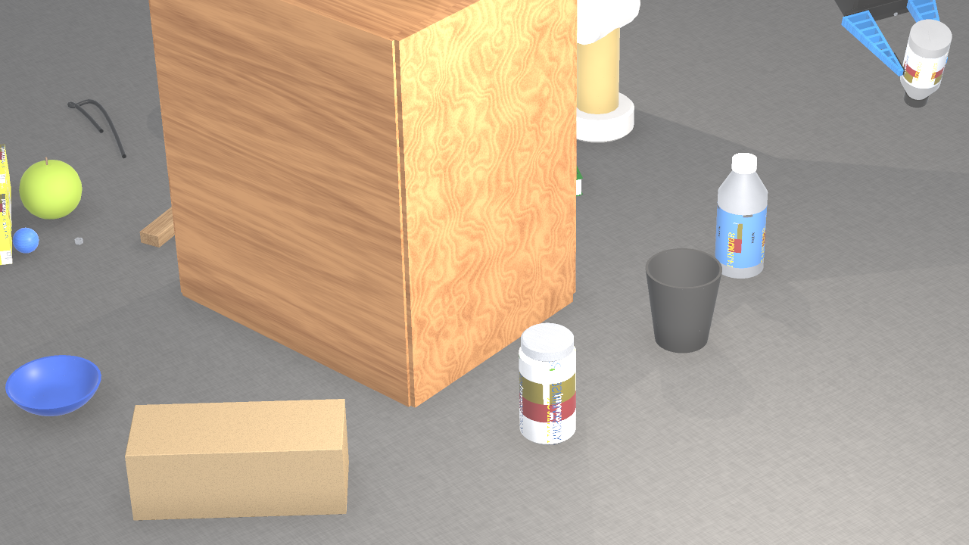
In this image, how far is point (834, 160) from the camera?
2848mm

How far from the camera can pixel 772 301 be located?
2.553m

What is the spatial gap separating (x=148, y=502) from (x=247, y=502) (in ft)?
0.335

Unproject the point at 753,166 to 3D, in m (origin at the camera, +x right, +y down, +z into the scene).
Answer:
(0.323, -0.128, 2.537)

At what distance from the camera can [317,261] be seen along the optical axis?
7.805 ft

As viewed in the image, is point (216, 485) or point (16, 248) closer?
point (216, 485)

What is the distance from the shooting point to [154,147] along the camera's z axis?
2.914 meters

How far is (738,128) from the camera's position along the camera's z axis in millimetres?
2932

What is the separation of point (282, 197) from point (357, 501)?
365mm

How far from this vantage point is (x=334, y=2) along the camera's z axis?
2223mm

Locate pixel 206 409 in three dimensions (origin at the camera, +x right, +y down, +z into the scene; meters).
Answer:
(-0.294, 0.145, 2.236)

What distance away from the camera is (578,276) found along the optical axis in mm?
2609

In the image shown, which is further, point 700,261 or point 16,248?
point 16,248

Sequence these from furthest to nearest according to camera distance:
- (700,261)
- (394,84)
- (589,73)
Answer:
(589,73), (700,261), (394,84)

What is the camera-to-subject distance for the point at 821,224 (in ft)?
8.877

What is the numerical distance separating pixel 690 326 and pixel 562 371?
0.784 feet

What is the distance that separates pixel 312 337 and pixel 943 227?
833 millimetres
